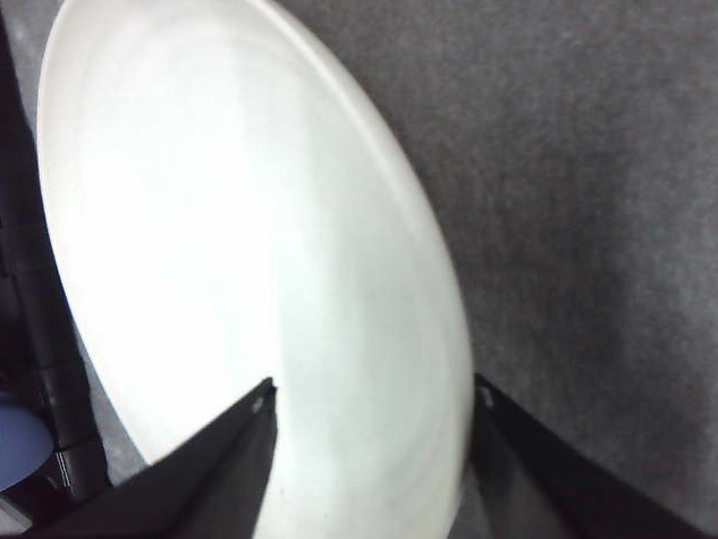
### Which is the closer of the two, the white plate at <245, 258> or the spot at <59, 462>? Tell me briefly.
Pretty sure it's the white plate at <245, 258>.

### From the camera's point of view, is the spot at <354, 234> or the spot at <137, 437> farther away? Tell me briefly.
The spot at <137, 437> is the more distant one.

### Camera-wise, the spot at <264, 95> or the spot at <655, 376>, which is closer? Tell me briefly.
The spot at <655, 376>, I think.

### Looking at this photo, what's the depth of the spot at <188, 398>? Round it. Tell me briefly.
It's about 23 centimeters away.

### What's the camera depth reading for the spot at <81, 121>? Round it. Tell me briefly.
About 21 centimeters from the camera.

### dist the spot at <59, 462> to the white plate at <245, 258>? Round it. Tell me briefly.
Best guess: 20 centimeters.

